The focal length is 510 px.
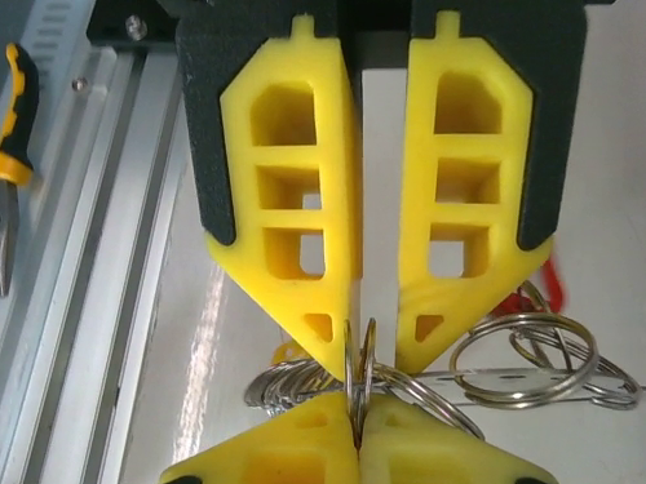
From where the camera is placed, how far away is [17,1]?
35.6 cm

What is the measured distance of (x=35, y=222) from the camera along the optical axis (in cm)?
29.7

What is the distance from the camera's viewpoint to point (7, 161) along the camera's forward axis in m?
0.29

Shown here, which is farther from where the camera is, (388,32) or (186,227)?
(186,227)

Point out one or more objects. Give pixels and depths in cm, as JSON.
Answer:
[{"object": "small red tag", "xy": [551, 280], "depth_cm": 25.5}]

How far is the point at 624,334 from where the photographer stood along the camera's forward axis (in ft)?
0.79

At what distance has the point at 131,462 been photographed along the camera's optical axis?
0.25 m

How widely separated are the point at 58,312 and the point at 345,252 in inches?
9.51

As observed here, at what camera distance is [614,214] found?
0.863 feet

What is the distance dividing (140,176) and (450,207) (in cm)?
25.5

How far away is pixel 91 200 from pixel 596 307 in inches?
11.12

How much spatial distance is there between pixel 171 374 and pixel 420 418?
0.21m

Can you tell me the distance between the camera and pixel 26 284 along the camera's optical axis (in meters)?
0.28

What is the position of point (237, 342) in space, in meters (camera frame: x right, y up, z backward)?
(-0.044, -0.051, -0.262)

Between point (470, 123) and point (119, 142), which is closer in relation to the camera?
point (470, 123)

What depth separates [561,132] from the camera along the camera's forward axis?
79 mm

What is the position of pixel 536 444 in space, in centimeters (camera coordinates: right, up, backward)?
(10.0, -9.5, -23.0)
